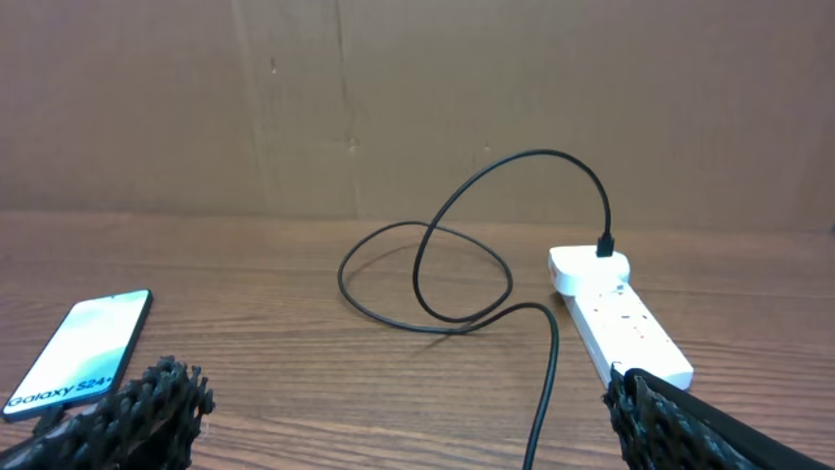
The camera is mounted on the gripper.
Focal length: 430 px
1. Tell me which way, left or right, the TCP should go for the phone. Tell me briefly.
I'm going with left.
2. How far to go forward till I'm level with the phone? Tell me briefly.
The phone: 20.1cm.
